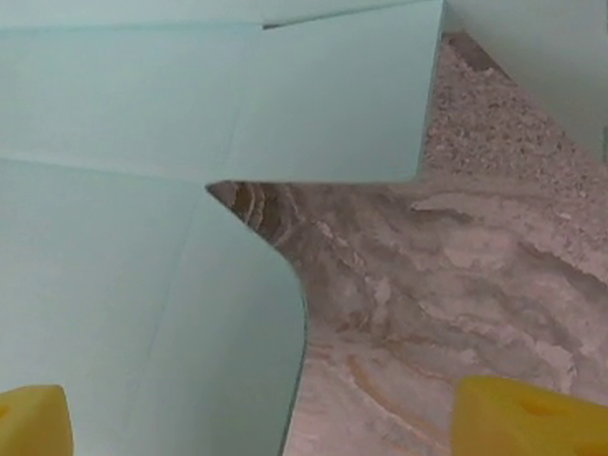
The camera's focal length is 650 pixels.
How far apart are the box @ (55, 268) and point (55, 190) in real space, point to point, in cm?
1.9 centimeters
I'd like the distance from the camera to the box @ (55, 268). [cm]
13.8 centimeters
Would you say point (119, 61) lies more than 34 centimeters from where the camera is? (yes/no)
no
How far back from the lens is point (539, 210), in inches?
9.1 inches
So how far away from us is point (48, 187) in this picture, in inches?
5.8 inches
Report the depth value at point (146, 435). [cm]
11.9 centimeters
